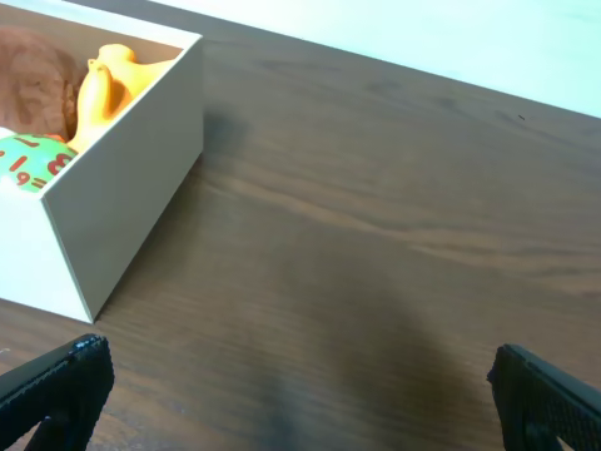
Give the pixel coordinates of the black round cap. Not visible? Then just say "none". none
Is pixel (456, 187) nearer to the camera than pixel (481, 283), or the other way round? pixel (481, 283)
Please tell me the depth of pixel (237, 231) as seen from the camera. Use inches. about 12.1 in
